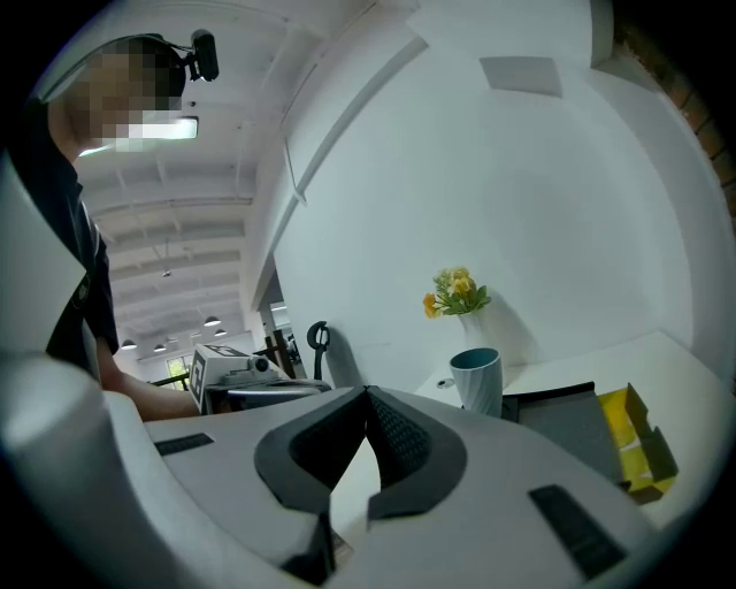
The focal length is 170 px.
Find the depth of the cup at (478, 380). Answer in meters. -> roughly 0.202 m
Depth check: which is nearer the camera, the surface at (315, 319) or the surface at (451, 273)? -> the surface at (451, 273)
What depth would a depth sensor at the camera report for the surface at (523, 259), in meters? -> roughly 0.382 m
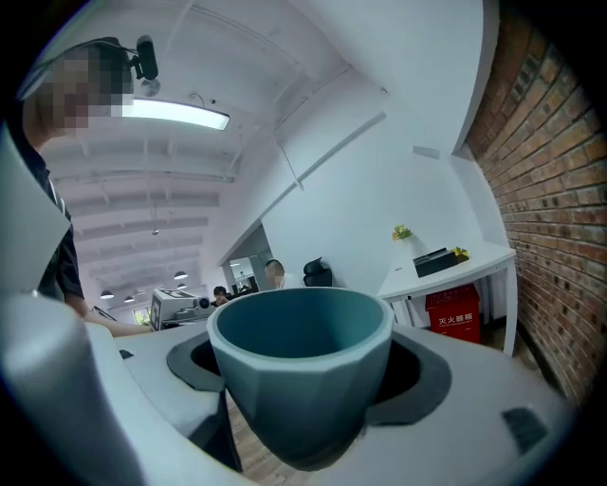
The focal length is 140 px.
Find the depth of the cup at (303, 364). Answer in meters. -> roughly 0.044 m
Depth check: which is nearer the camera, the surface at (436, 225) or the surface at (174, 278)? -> the surface at (436, 225)
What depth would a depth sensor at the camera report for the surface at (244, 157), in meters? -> roughly 2.390 m
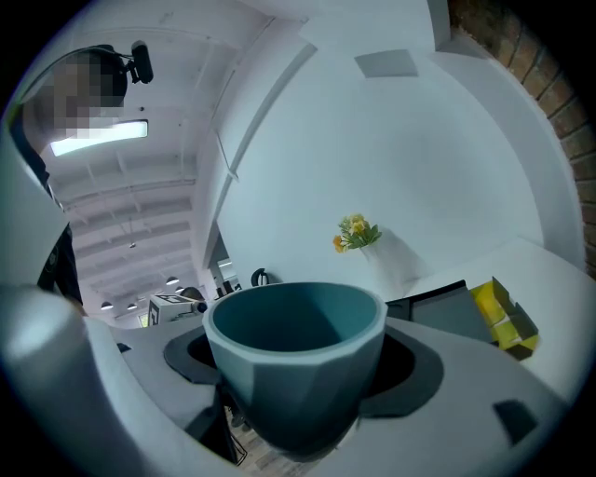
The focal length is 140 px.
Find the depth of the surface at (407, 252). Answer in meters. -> roughly 0.477 m
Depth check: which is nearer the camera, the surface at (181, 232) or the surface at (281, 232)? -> the surface at (281, 232)
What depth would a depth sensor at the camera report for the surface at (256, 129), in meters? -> roughly 0.900 m
